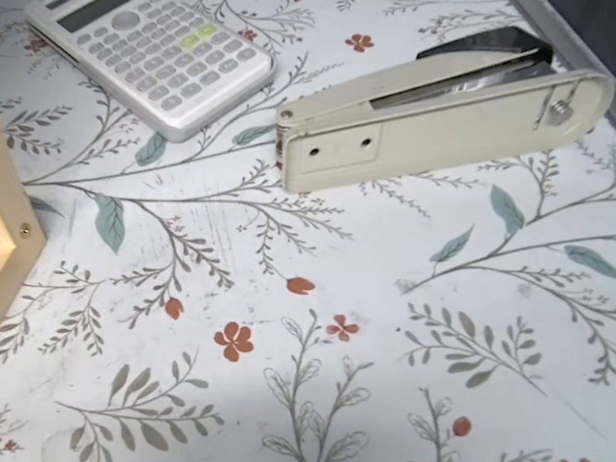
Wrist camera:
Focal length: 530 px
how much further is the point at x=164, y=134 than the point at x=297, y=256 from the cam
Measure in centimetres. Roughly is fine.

4 centimetres

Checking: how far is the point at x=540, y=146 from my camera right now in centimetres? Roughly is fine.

32 centimetres

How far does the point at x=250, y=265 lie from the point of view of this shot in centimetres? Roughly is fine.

25 centimetres

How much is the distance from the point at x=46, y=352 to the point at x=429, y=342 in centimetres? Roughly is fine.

16 centimetres

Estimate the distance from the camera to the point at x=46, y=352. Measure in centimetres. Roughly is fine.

21 centimetres

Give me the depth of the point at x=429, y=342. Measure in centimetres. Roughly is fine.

23 centimetres

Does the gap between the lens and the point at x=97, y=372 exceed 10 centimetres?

yep

